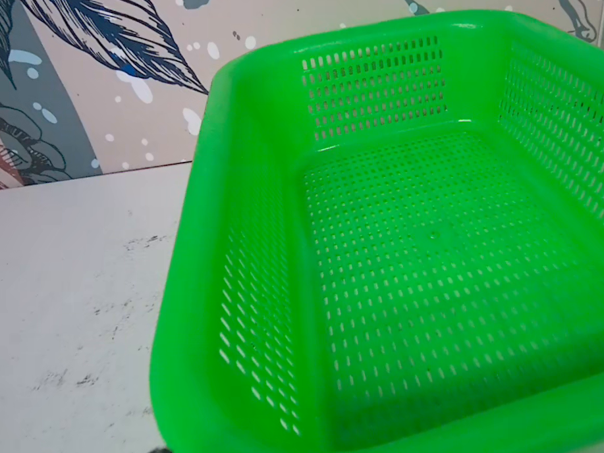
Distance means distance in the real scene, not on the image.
how far the spot at pixel (470, 101) from the spot at pixel (277, 142)
6.9 in
The spot at pixel (71, 55) vs the spot at pixel (277, 142): is the first one farther from the camera?
yes
please estimate depth for the spot at pixel (72, 230)
16.9 in
What's farther from the viewpoint: the spot at pixel (87, 363) or the spot at pixel (470, 101)?
the spot at pixel (470, 101)
Estimate how far from the lens the spot at pixel (371, 63) is.
14.4 in
How far does the camera sit from the spot at pixel (469, 79)?
14.5 in
